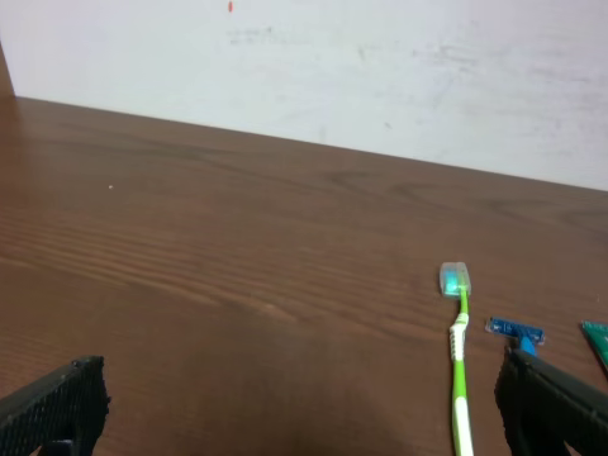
> the depth at the spot at pixel (504, 260)? (in centimetres) Answer in JSON.
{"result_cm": 41.9}
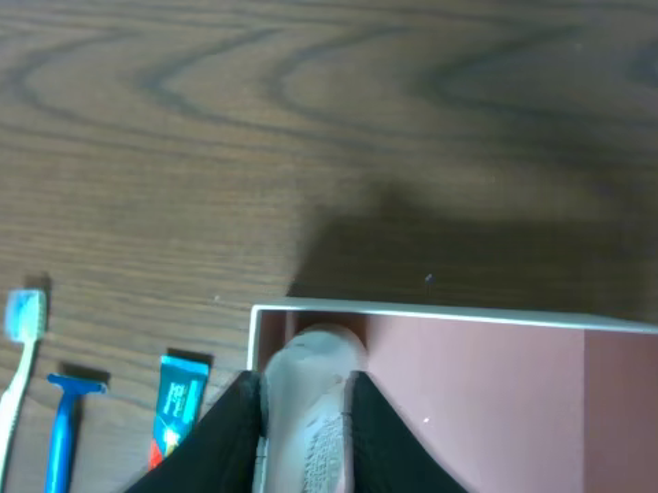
> the depth at the spot at pixel (447, 149)? (in centimetres) Answer in JSON.
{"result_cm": 30.1}
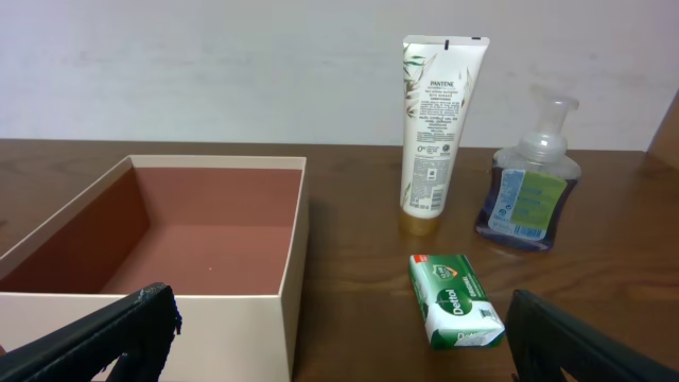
> the depth at the spot at pixel (411, 304)? (in centimetres) Answer in JSON.
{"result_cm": 31.1}
